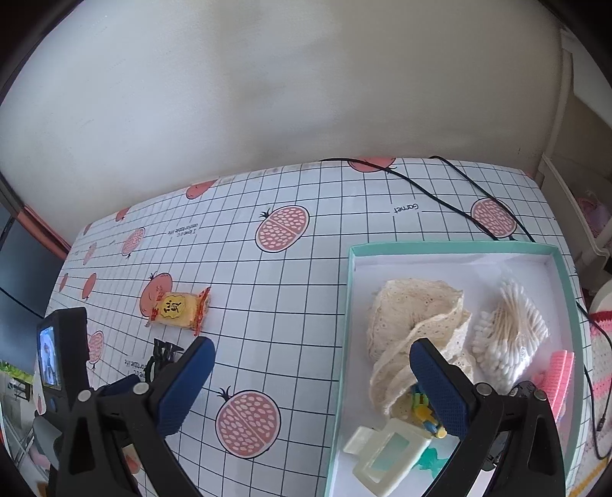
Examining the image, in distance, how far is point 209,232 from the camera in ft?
1.00

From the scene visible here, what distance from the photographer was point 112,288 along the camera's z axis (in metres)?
0.32

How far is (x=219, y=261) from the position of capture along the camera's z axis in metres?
0.27

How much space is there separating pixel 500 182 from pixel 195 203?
0.48 m

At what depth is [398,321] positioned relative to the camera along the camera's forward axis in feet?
0.51

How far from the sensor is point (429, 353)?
0.09 m

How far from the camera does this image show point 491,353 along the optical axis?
0.13 m

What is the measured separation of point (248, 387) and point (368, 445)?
119mm

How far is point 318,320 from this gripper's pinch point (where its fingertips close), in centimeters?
8.0

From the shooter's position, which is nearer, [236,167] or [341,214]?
[341,214]

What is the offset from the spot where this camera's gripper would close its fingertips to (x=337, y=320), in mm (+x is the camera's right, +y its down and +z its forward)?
(23, 8, 75)

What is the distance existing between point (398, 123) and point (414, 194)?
0.16m

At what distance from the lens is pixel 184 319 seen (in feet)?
0.70

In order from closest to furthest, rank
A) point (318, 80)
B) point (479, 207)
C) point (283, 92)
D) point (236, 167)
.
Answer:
point (479, 207), point (318, 80), point (283, 92), point (236, 167)

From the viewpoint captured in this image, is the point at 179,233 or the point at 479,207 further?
the point at 179,233

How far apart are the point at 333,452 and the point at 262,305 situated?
0.15m

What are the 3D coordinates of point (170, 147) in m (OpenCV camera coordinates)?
(-0.298, -0.262, 0.386)

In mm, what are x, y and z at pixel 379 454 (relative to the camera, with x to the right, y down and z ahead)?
(45, 120, 114)

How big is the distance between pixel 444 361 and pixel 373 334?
0.267ft

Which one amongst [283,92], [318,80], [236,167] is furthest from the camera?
[236,167]

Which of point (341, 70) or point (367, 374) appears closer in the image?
point (367, 374)

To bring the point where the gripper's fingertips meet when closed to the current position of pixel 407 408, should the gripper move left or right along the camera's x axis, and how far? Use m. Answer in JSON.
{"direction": "right", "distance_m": 0.064}

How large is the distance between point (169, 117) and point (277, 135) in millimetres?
225

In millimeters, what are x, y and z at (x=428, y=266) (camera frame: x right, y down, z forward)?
(110, -4, 198)

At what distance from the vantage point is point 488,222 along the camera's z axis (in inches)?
8.27

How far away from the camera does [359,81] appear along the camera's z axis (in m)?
0.26

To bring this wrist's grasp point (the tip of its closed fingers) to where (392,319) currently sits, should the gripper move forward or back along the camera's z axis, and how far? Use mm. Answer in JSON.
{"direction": "forward", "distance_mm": 28}
